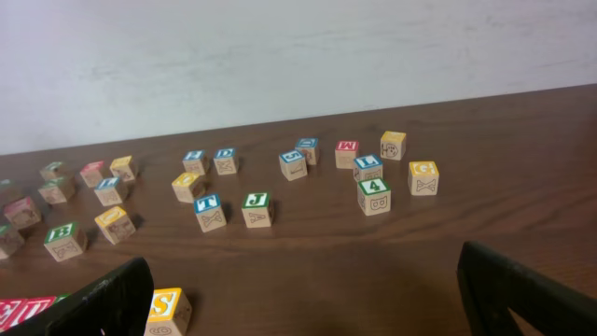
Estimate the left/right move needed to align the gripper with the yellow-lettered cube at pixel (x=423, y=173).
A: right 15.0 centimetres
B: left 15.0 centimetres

A

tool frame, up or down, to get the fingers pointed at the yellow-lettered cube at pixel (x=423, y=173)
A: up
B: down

B

